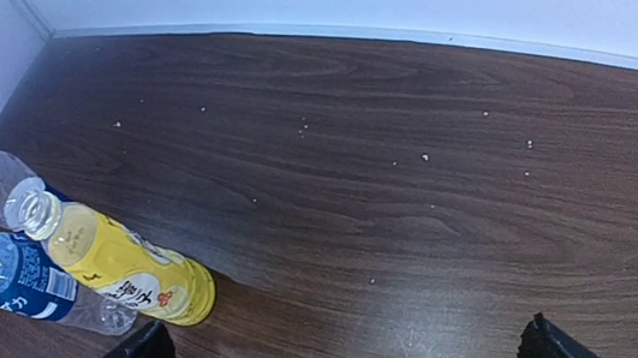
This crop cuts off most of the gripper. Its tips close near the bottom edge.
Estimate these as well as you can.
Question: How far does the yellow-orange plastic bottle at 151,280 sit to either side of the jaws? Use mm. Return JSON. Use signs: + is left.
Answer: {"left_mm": 144}

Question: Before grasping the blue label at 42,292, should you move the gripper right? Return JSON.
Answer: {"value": false}

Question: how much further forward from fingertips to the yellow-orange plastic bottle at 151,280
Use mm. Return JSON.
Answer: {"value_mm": 142}

